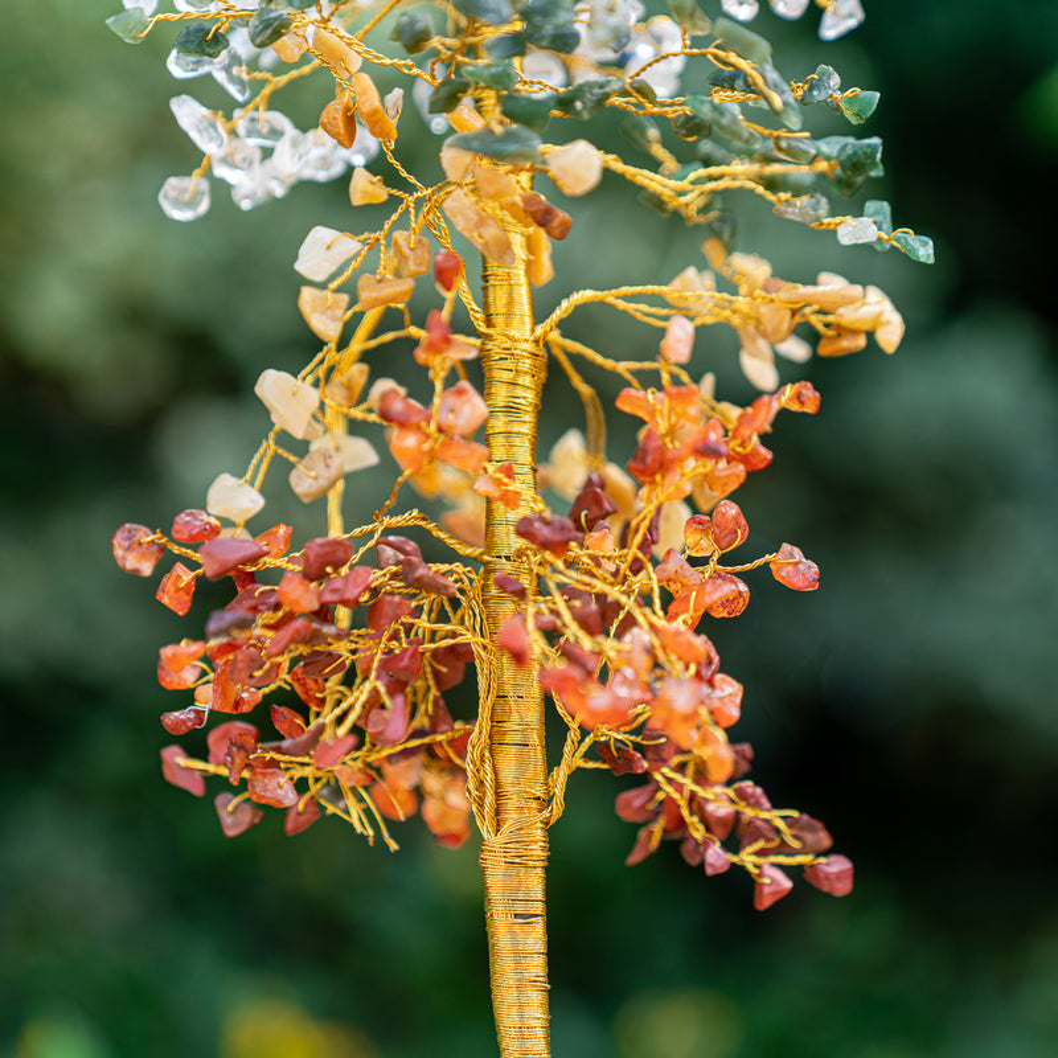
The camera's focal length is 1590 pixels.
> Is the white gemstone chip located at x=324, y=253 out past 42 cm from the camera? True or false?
false
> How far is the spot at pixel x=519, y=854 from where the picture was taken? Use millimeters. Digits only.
210
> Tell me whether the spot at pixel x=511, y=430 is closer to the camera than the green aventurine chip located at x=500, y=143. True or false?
false
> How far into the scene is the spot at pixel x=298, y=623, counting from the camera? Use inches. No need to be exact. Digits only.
8
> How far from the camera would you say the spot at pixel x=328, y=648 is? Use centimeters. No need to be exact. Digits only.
21
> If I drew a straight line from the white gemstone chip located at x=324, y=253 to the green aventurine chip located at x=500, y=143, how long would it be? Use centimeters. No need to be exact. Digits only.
4
